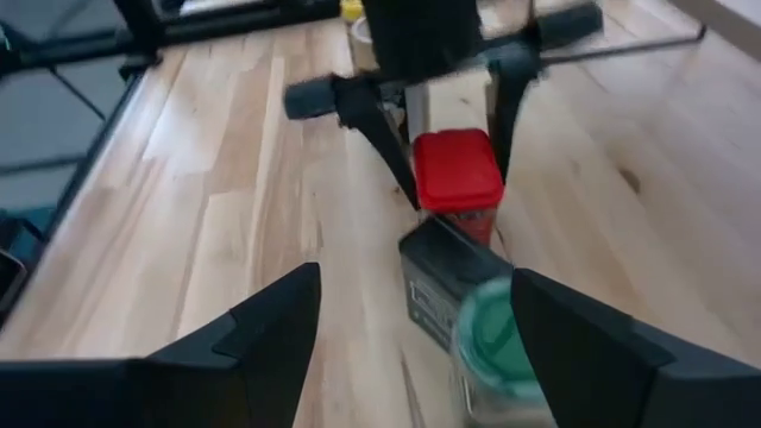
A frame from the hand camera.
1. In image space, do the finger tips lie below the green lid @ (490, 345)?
no
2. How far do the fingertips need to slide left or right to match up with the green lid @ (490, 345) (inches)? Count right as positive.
1.0
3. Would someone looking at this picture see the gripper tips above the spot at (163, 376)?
yes
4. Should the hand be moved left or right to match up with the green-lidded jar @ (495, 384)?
right
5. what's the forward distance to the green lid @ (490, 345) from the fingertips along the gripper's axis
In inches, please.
0.5
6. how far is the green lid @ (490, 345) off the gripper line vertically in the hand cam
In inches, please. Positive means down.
1.3
